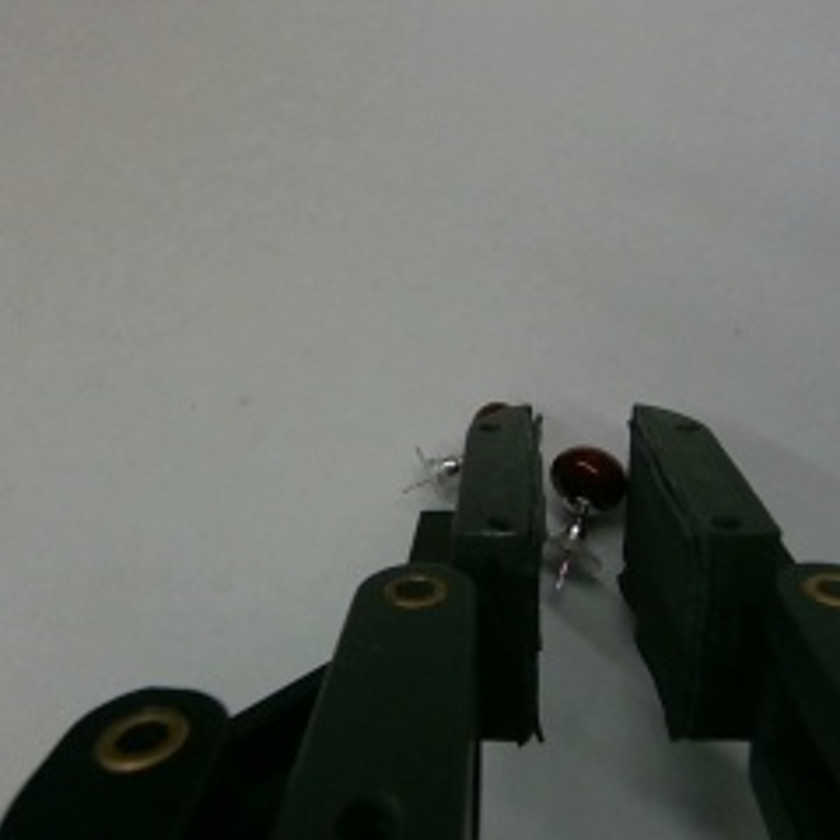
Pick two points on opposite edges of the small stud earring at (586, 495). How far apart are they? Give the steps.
True size ≈ 1.5 cm
Edges: (583, 573), (589, 451)
Apparent size = √((589 − 583)² + (573 − 451)²) = 122 px
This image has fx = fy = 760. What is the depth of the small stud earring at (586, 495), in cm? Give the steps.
Depth = focal length × true size ÷ apparent size = 760 × 1.5 ÷ 122 = 9.3 cm
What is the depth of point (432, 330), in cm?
13.6
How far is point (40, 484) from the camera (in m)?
0.131
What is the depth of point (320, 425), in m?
0.130
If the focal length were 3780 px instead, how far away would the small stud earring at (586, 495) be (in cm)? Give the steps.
Depth = focal length × true size ÷ apparent size = 3780 × 1.5 ÷ 122 = 46.5 cm
